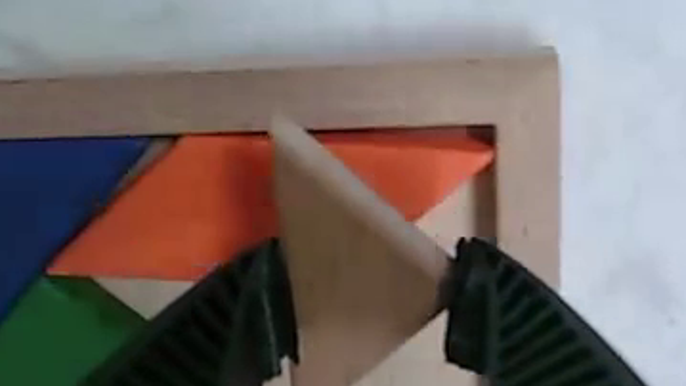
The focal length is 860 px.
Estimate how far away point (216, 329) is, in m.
0.107
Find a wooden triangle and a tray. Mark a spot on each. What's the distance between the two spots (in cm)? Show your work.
Wooden triangle: pixel (333, 289), depth ~ 12.3 cm
Tray: pixel (526, 167), depth ~ 13.0 cm
Difference in the image plane ~ 3.3 cm
Depth difference = 13.0 - 12.3 = 0.7 cm
Straight-line distance = sqrt(difference in the image plane**2 + depth difference**2) = sqrt(3.3**2 + 0.7**2) = 3.4 cm
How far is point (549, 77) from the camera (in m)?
0.124
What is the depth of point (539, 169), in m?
0.130
